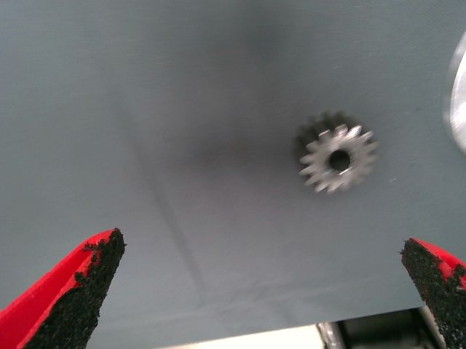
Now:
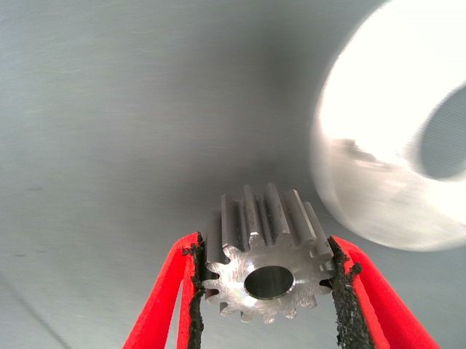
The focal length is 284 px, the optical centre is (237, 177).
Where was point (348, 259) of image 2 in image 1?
on the gripper
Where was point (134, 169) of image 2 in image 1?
[305, 70]
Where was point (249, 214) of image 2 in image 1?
moved
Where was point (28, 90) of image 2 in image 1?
out of view
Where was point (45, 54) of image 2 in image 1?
out of view
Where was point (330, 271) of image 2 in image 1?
on the gripper
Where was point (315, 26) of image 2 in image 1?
out of view
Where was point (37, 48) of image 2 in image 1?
out of view
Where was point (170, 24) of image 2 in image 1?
out of view
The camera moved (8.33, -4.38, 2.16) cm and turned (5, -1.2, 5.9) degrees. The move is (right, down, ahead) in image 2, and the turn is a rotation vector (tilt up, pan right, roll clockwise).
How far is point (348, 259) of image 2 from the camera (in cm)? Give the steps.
Match in image 1: it moves with the camera, so can't triangulate
Depth by eye ≈ 8.0 cm
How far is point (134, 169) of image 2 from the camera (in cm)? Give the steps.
Match in image 1: (305, 70)
Lens distortion: small
With the camera's turn undone = (305, 70) rotated by (-5, 1.2, -5.9) degrees = (299, 91)
Disparity in x = 299 − 134 = 165 px
Pixels from centre = 299 − 237 = 62 px
Depth = (focal length × move right − pixels from centre × move ahead) ÷ disparity = (284 × 8.33 − 62 × 2.16) ÷ 165 = (2365.72 − 133.92) ÷ 165 = 2231.8 ÷ 165 = 13.5 cm
